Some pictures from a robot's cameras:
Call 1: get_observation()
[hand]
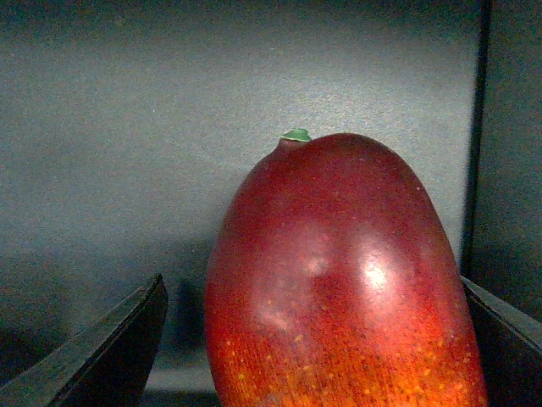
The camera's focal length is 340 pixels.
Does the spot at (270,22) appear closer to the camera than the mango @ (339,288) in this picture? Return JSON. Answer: {"estimate": false}
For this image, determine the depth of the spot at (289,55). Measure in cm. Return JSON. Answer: {"estimate_cm": 12.2}
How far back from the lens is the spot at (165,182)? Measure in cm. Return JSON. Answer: {"estimate_cm": 11.6}
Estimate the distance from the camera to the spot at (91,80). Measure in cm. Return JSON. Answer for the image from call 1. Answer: {"estimate_cm": 11.7}
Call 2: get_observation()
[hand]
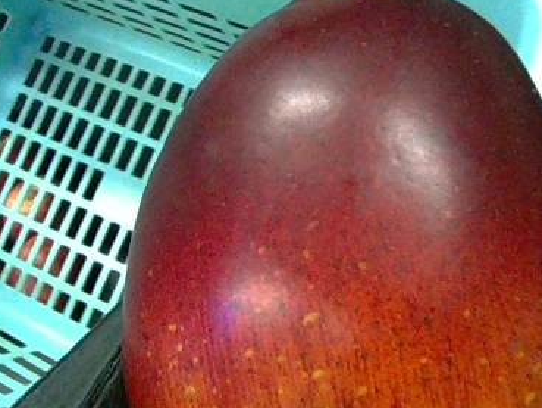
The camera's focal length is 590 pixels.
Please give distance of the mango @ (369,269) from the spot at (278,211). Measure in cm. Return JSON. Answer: {"estimate_cm": 1.2}
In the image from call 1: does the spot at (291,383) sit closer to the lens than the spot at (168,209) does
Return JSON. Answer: {"estimate": true}
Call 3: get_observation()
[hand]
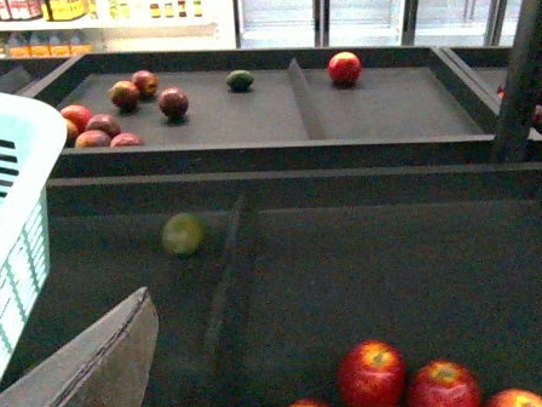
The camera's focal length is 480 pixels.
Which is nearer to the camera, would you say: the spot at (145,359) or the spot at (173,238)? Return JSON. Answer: {"estimate": "spot at (145,359)"}
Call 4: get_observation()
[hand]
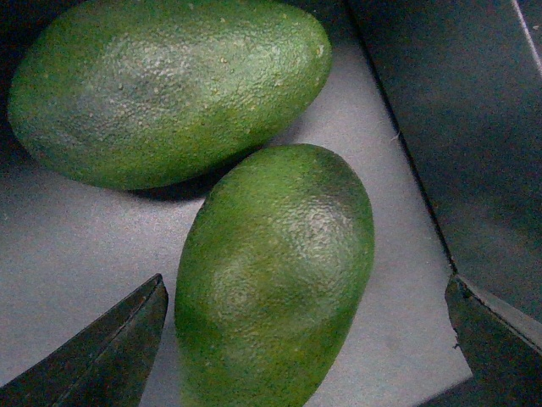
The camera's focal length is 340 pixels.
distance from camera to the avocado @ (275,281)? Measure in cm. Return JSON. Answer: {"estimate_cm": 8.6}
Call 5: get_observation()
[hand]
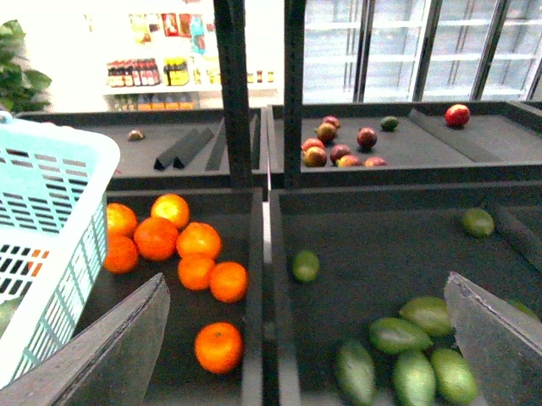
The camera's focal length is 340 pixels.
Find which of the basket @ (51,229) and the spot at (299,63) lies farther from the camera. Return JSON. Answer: {"estimate": "spot at (299,63)"}
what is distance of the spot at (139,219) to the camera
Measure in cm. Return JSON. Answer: {"estimate_cm": 77.9}
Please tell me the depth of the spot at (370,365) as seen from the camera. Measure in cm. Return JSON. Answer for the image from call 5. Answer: {"estimate_cm": 50.6}
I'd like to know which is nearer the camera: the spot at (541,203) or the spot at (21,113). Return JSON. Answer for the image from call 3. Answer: {"estimate": "spot at (21,113)"}
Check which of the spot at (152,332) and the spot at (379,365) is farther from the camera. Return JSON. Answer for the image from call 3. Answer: {"estimate": "spot at (379,365)"}
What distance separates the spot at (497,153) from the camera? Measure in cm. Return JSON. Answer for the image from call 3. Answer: {"estimate_cm": 87.6}
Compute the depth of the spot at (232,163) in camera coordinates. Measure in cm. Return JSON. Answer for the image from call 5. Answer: {"estimate_cm": 84.5}
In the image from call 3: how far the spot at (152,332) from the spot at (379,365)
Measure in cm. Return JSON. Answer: {"estimate_cm": 48.5}
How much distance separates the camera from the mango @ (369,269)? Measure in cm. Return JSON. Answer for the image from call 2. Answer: {"estimate_cm": 6.5}
